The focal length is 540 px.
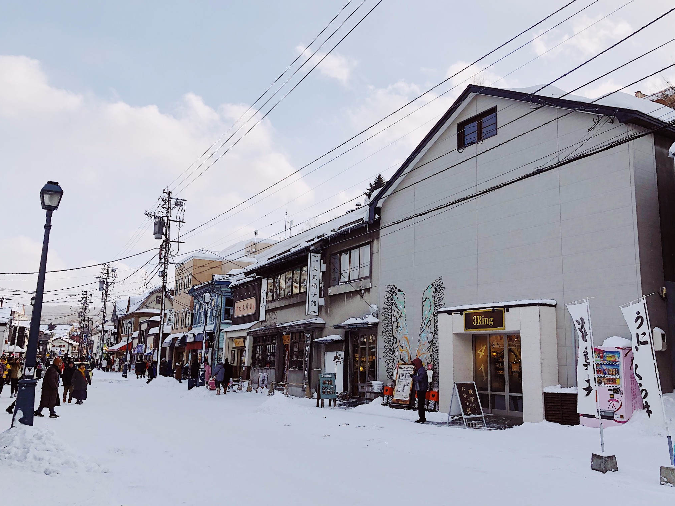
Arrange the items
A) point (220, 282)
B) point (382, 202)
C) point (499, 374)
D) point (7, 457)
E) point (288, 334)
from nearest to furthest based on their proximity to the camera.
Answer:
point (7, 457), point (499, 374), point (382, 202), point (288, 334), point (220, 282)

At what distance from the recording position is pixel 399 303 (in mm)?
20679

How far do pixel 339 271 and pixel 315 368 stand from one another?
4727 mm

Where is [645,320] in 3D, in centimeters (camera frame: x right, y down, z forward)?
(643, 141, 1124)

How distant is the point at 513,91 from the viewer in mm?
17013

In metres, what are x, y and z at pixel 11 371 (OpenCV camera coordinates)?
(-13.59, 4.93, 22.53)

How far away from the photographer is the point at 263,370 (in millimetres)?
30435

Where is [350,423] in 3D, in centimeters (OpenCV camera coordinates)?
(37, 478, 1509)

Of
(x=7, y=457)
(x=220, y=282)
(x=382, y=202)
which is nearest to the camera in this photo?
(x=7, y=457)

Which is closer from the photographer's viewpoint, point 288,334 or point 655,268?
point 655,268

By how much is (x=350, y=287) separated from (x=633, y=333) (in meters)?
13.5

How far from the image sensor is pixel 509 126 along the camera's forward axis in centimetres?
1723

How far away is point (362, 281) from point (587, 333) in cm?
1184

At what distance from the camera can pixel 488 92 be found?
18.0m

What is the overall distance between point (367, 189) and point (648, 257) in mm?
37944

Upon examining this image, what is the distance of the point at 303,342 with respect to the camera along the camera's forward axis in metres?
26.8

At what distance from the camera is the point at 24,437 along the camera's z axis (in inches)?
347

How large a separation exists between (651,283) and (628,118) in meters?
4.16

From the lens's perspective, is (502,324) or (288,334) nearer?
(502,324)

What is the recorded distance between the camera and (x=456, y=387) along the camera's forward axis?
47.0 feet

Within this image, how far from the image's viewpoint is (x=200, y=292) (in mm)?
47384

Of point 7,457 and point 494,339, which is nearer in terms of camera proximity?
point 7,457

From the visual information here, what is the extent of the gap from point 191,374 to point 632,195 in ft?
81.3
